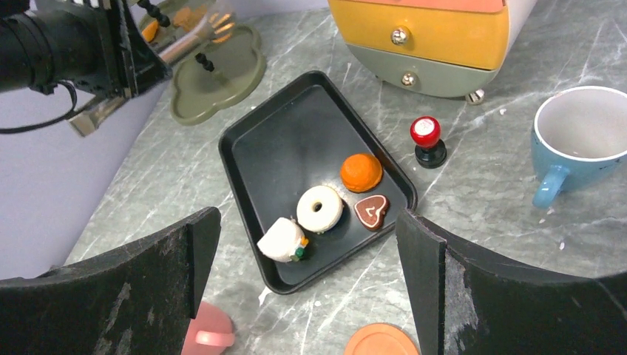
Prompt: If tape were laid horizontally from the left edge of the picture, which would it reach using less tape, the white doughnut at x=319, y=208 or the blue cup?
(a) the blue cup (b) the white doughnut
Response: b

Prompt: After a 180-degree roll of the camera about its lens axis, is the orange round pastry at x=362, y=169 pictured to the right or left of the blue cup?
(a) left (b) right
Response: b

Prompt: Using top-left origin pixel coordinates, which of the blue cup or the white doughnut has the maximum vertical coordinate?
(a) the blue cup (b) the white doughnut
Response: b

